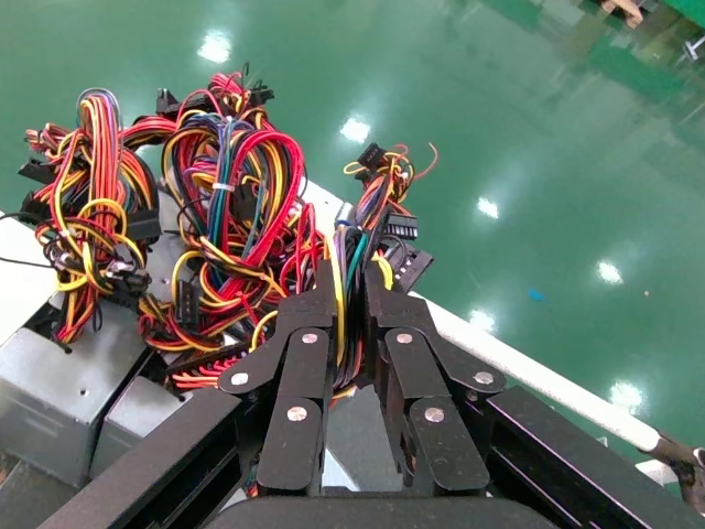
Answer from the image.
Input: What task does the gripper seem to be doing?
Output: Gripping a bundle of cables
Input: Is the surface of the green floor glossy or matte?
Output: Glossy, with bright light reflections
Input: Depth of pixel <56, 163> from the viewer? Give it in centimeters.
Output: From where the picture was taken, pixel <56, 163> is about 28.4 centimeters away.
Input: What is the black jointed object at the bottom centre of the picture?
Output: A robot gripper
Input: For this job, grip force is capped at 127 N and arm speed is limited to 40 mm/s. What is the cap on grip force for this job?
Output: 127 N
